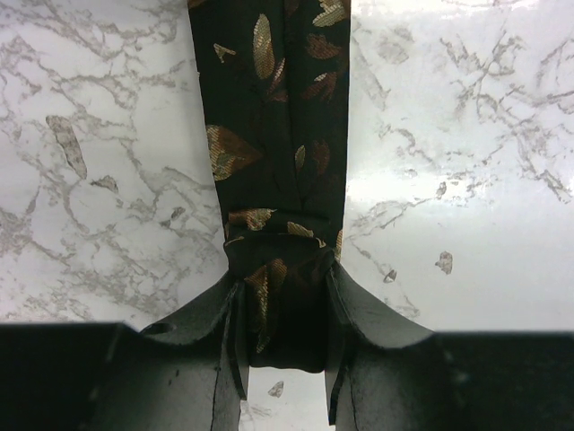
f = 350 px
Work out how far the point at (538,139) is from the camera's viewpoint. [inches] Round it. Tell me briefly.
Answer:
The point at (538,139) is at a depth of 6 inches.
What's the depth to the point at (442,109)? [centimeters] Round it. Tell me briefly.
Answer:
From the viewpoint of this photo, the point at (442,109) is 14 centimeters away.
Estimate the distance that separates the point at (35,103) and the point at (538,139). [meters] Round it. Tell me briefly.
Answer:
distance from the point at (35,103) to the point at (538,139) is roughly 0.20 meters
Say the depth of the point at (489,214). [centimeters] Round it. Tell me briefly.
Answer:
Measured from the camera, the point at (489,214) is 15 centimeters away.
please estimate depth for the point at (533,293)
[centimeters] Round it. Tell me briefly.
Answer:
Along the camera's viewing axis, the point at (533,293) is 16 centimeters out.
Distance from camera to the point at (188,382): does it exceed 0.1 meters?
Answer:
No.
